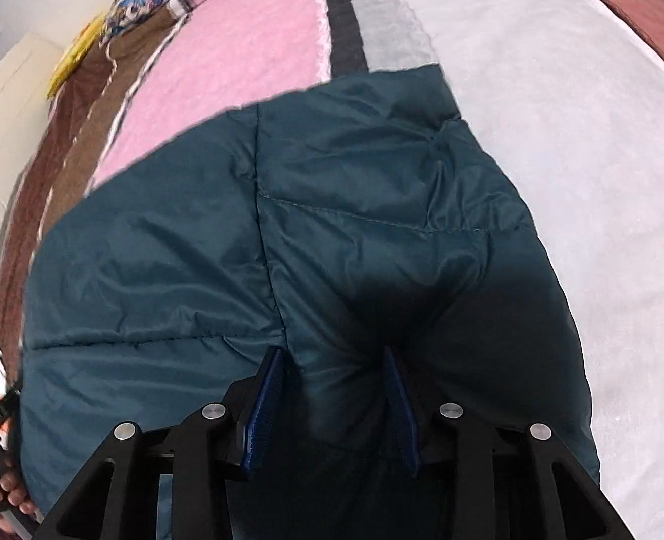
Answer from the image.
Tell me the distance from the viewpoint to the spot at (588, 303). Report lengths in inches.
It's roughly 4.5 inches from the lens.

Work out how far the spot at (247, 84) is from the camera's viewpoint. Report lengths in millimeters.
256 millimeters or so.

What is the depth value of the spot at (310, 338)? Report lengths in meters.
Its depth is about 0.128 meters.

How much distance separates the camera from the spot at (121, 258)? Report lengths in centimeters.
About 16.3 centimeters from the camera.

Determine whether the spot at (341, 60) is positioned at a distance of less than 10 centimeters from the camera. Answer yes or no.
no

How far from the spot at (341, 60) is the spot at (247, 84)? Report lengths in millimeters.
Approximately 98 millimeters.

